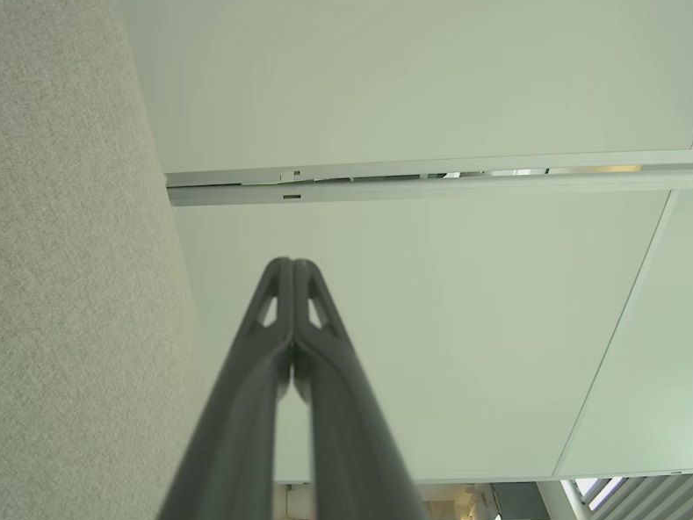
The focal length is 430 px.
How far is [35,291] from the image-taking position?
0.661ft

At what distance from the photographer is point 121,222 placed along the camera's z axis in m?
0.30

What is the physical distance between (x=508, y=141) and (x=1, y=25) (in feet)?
2.20

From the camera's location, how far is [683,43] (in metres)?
0.66

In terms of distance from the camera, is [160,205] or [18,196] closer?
[18,196]

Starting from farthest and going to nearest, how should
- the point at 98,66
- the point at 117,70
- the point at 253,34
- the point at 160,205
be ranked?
the point at 253,34 → the point at 160,205 → the point at 117,70 → the point at 98,66

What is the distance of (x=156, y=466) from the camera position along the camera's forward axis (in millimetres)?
358

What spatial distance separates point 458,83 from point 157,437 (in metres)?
0.60

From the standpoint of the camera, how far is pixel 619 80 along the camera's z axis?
0.67 meters

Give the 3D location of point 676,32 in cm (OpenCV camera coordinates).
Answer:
(46.4, -32.2, 64.8)

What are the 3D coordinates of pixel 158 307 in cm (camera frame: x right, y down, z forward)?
(-17.5, 4.5, 37.9)

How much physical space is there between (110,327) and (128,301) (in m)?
0.03

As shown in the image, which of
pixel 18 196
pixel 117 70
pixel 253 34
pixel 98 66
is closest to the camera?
pixel 18 196

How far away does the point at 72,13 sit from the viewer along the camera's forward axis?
0.787 feet

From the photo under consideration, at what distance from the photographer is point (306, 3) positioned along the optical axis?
0.57 meters

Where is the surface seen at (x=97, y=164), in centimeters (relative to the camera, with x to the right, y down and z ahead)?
(-17.1, -6.6, 27.0)

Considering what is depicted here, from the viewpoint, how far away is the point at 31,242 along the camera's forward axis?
197 mm

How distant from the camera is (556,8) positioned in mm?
614

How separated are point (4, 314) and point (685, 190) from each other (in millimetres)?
965

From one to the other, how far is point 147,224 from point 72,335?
150 millimetres

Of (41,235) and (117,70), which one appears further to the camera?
(117,70)

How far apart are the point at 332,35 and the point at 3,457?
60.2cm
